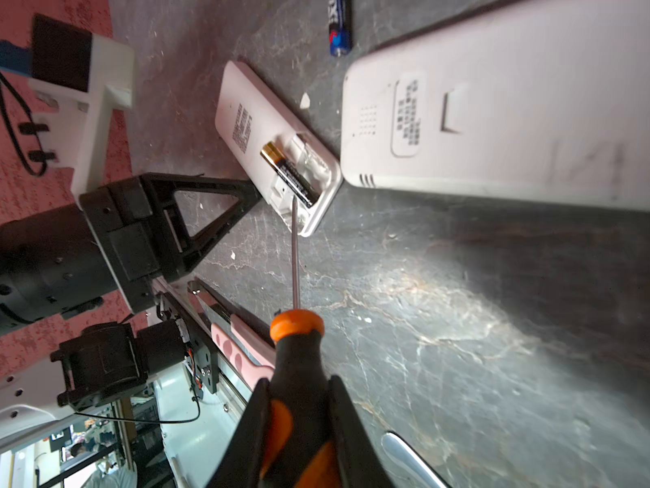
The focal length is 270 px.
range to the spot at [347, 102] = 5.0 inches.
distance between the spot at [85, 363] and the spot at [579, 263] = 16.8 inches.
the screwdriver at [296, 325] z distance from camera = 3.8 inches.
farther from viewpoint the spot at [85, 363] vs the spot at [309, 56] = The spot at [85, 363].
